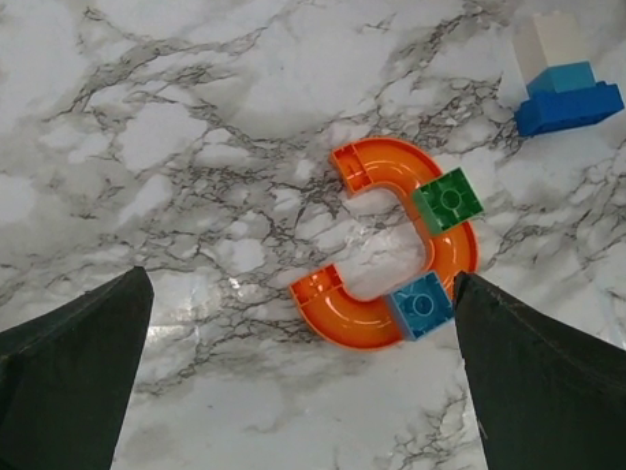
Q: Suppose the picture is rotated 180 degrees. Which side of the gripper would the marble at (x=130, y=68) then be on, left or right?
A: right
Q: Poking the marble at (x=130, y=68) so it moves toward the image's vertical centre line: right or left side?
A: left
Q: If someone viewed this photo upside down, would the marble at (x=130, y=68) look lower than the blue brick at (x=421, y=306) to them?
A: yes
